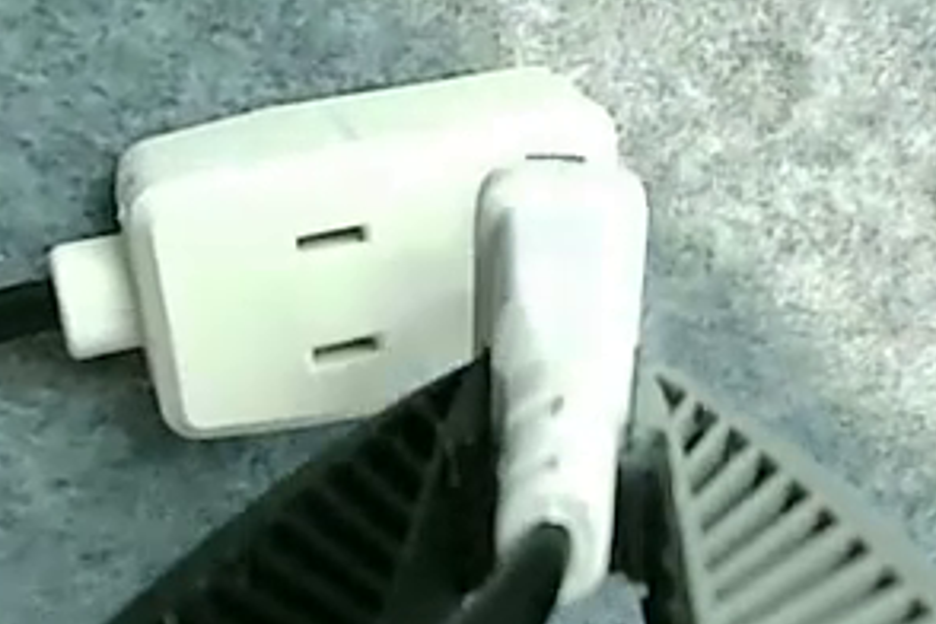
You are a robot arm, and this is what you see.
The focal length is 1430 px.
> Could you tell me the width of the white plug at pixel 561,230? [mm] Tell me briefly.
12 millimetres, roughly.
> How long is the white plug at pixel 561,230, measured along its longest visible side? [mm] Tell me briefly.
around 32 millimetres
> How far is the white plug at pixel 561,230 from me, looking through this camera? [mm] Tell me briefly.
123 millimetres, roughly.
